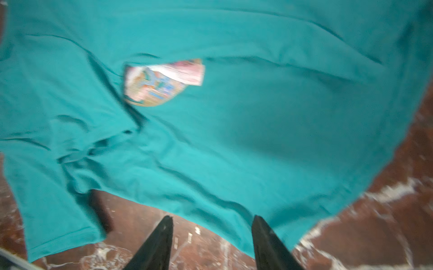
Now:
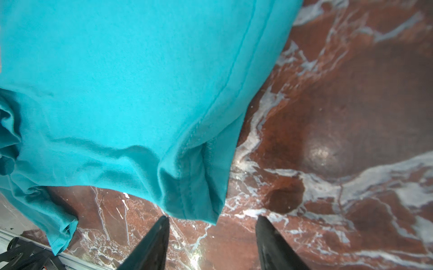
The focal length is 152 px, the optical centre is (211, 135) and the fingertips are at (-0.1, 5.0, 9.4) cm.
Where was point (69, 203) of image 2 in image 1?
[113, 215]
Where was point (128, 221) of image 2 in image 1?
[181, 252]
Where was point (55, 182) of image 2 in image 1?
[127, 195]
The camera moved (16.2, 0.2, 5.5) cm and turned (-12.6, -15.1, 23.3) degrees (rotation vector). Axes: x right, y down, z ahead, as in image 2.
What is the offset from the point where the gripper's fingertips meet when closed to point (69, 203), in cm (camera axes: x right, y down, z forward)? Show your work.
Same point in image 1: (113, 215)
Lens distortion: small
With the camera's turn undone = (113, 215) rotated by (12.6, 15.1, -23.3) degrees = (193, 190)
Disparity in x = 193 - 69 = 124 px
Pixels from centre = 193 - 211 = -18 px
Depth = (focal length * move right - pixels from centre * move ahead) / disparity = (152 * 16.2 - (-18) * 5.5) / 124 = (2462.4 - (-99)) / 124 = 2561.4 / 124 = 20.7 cm
Right of the camera ≈ -19.4 cm
Down from the camera ≈ 8.7 cm
Offset = (right, down, depth) - fingertips = (-19.4, 8.7, 20.7) - (-0.1, 5.0, 9.4) = (-19.3, 3.7, 11.3) cm
Between the fingers? no
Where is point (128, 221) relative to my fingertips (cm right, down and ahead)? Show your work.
Same point in image 1: (181, 252)
Lens distortion: small
With the camera's turn undone = (181, 252) rotated by (12.6, 15.1, -23.3) degrees = (259, 203)
Disparity in x = 259 - 128 = 131 px
Pixels from centre = 259 - 211 = 48 px
Depth = (focal length * move right - pixels from centre * move ahead) / disparity = (152 * 16.2 - 48 * 5.5) / 131 = (2462.4 - 264) / 131 = 2198.4 / 131 = 16.8 cm
Right of the camera ≈ -9.2 cm
Down from the camera ≈ 9.0 cm
Offset = (right, down, depth) - fingertips = (-9.2, 9.0, 16.8) - (-0.1, 5.0, 9.4) = (-9.1, 4.0, 7.4) cm
Between the fingers? no
